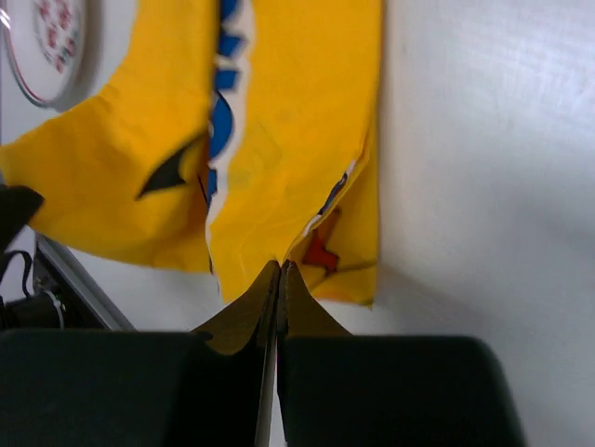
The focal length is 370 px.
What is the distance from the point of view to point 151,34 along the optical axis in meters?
0.260

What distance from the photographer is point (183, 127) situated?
248mm

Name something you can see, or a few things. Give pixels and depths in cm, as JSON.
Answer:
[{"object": "cloth", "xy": [297, 121], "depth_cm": 21.4}]

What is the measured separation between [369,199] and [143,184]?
15.0 centimetres

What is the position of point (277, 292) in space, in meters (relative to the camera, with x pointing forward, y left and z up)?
(0.107, 0.006, -0.019)

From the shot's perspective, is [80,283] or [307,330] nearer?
[307,330]

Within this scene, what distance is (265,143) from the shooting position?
225mm

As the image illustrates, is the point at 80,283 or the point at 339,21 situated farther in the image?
the point at 80,283

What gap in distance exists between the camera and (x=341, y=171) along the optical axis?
0.668ft

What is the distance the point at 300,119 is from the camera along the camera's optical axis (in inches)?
8.42

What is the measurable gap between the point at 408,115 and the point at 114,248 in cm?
20.2

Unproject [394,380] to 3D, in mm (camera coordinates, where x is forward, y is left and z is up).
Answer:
(31, -8, -13)

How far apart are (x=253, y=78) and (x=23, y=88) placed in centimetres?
43.9

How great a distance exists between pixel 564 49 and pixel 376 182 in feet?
0.338

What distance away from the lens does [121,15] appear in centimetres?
33.9

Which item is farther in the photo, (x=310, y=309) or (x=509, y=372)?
(x=509, y=372)

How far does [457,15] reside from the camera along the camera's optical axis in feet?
0.591

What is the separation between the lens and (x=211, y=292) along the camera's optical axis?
32.5 centimetres
